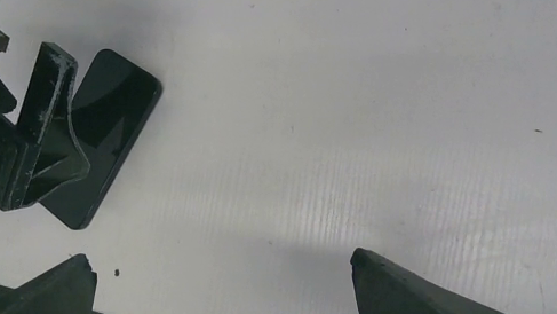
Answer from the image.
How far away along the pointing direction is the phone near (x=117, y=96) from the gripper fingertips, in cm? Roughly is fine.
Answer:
22 centimetres.
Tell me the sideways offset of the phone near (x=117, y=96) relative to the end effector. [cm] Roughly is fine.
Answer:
9 centimetres to the left.
